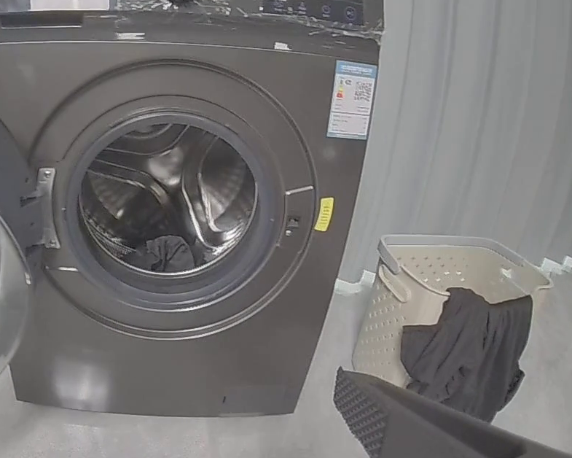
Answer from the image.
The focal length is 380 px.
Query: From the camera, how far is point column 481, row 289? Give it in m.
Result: Approximately 1.05 meters.
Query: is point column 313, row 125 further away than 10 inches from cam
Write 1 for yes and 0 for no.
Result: 1
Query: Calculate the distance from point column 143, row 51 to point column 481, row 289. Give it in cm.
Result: The distance is about 103 centimeters.
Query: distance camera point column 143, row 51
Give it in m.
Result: Looks like 0.44 meters.
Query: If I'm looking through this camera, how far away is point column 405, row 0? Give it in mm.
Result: Point column 405, row 0 sits about 1056 millimeters away.
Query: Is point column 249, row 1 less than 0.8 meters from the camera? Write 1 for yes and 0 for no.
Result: 1
